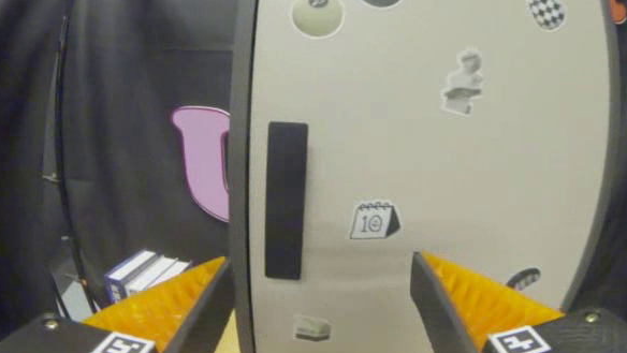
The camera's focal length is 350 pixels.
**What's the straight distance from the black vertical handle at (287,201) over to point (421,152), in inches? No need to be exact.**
roughly 5 inches

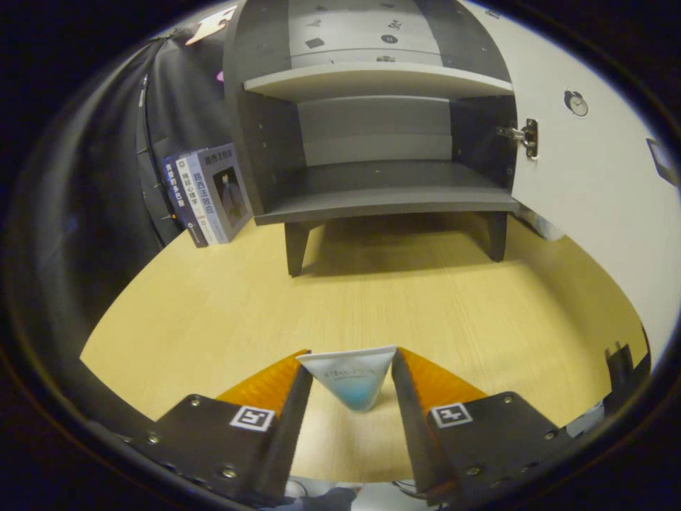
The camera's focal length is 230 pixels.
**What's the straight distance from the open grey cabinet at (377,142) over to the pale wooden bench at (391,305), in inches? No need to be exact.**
roughly 15 inches

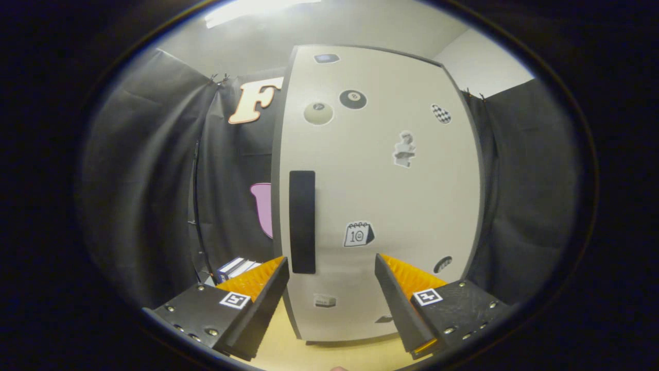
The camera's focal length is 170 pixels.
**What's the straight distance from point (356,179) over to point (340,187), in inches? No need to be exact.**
roughly 1 inch

